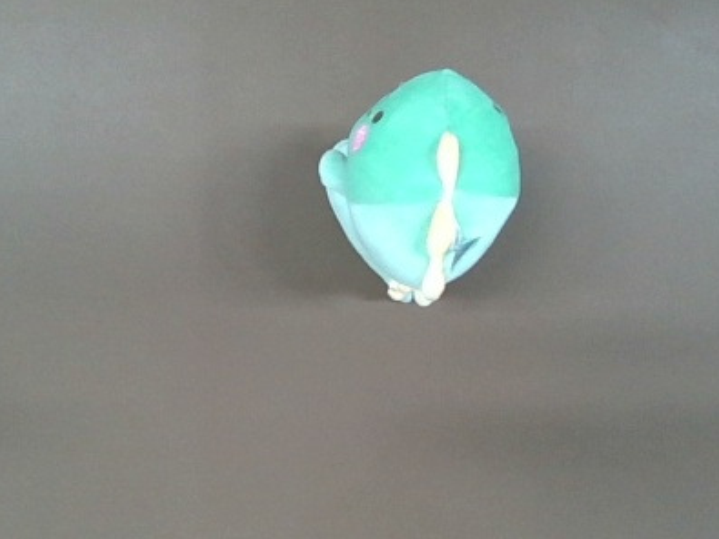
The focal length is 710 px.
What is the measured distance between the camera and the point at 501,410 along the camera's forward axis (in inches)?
23.83

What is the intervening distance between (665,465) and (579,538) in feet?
0.320

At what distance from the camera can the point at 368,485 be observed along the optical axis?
0.609m

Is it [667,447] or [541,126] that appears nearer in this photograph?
[541,126]

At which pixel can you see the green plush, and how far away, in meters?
(423, 179), 0.400 meters

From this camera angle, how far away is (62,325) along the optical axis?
0.576 meters

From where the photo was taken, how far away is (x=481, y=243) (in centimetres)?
42.0

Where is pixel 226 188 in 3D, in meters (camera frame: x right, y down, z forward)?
(-0.108, -0.065, 0.567)

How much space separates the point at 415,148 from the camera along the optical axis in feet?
1.316

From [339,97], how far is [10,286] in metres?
0.314

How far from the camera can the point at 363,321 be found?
0.588 meters

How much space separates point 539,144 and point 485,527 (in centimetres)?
33.1

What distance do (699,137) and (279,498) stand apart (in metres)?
0.456

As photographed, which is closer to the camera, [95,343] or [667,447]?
[95,343]

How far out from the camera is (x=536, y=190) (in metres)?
0.580

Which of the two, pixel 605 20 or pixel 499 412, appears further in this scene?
pixel 499 412

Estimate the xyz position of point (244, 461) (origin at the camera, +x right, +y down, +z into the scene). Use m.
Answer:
(-0.100, 0.168, 0.601)

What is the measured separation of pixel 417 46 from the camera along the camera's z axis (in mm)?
560
